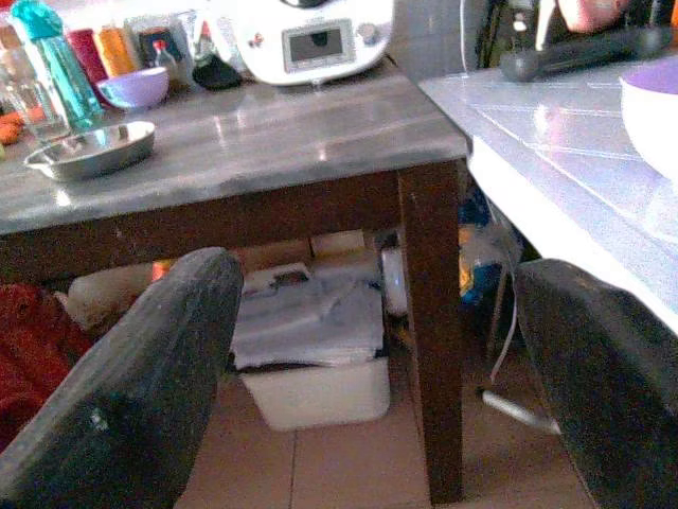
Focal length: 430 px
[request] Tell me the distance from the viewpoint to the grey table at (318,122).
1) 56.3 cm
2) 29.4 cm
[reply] 1
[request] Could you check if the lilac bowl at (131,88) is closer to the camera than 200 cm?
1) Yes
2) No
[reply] 1
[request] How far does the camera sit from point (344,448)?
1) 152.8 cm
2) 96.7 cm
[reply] 2
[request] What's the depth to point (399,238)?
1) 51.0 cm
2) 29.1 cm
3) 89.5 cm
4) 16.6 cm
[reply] 1
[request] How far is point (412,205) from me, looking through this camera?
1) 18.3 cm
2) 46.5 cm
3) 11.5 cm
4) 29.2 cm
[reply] 2
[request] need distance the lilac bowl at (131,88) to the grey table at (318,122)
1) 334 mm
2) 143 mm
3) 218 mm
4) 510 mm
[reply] 4
